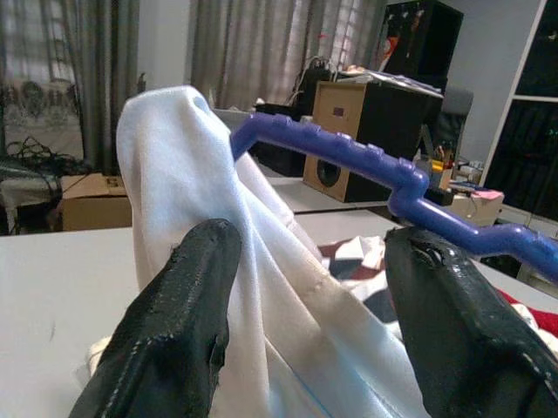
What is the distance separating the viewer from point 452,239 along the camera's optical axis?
0.09 m

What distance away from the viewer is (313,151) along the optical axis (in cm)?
10.1

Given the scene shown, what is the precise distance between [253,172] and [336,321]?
0.06 metres

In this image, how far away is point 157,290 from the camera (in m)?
0.07

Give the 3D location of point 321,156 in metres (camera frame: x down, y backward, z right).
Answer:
(-0.015, -0.101, 0.011)

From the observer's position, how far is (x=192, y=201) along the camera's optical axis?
0.350 feet

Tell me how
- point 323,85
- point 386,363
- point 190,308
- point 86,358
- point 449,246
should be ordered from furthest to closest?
point 323,85
point 86,358
point 386,363
point 449,246
point 190,308

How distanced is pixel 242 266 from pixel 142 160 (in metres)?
0.04

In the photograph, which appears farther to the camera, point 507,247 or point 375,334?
point 375,334

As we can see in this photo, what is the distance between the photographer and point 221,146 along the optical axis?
0.354ft

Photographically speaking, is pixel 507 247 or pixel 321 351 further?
pixel 321 351

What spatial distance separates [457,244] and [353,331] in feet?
0.14

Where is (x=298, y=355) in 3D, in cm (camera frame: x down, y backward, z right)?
(4.7, -11.2, 0.6)

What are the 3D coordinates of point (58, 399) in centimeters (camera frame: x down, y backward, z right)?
(17.0, -31.3, -19.7)

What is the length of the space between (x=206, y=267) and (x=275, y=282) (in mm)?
44

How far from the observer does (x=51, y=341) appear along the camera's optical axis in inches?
14.80

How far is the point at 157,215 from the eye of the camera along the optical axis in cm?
10.6

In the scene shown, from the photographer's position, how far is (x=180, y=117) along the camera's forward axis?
0.365ft

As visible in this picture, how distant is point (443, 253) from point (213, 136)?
7.2 centimetres

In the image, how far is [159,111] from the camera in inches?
4.42

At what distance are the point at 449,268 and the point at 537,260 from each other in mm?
28

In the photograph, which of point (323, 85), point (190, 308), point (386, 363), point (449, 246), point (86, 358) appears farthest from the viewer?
point (323, 85)
